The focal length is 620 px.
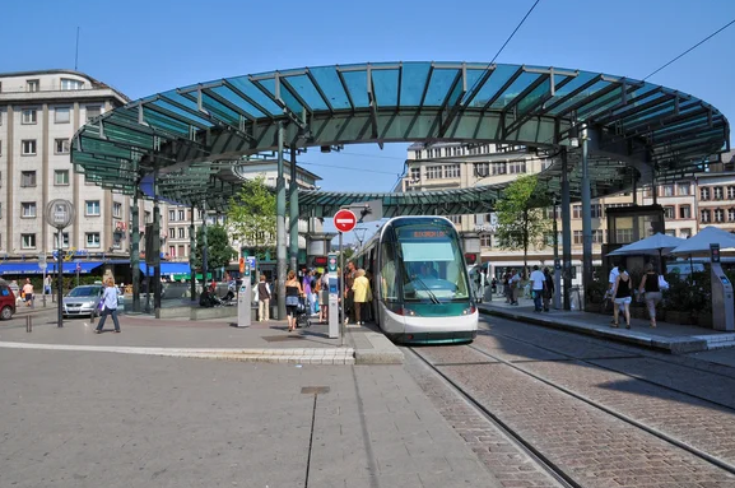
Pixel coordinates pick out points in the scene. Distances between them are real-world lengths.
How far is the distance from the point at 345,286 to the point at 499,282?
125 ft

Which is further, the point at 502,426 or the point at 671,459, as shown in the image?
the point at 502,426

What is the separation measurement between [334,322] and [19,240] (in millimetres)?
59085

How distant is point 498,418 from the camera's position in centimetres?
727

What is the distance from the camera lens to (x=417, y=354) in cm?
1365

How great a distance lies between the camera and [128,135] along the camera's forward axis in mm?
21350

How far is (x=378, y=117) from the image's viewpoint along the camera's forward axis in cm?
1998

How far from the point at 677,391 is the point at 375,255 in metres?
9.49

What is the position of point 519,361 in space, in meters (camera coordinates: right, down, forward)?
(3.00, 2.32, 12.26)

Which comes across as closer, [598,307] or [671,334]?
[671,334]

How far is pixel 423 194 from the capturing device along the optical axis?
130 ft

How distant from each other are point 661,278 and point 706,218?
68.6m

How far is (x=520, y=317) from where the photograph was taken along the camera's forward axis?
23911mm

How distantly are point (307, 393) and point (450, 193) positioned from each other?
30489mm

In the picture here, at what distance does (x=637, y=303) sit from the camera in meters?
19.7

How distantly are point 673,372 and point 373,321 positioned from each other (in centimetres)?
1116

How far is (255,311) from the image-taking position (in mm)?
25225

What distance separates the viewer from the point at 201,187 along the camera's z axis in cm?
3082

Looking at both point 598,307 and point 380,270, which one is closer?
point 380,270

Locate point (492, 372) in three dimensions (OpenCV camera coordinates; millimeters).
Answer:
(2186, 2253, 10861)

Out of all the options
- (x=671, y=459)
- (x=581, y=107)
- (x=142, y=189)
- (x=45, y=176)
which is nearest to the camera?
(x=671, y=459)

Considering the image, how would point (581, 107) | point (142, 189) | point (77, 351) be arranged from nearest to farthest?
point (77, 351) → point (581, 107) → point (142, 189)

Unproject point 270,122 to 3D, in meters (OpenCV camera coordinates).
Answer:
(-3.19, -3.99, 20.49)
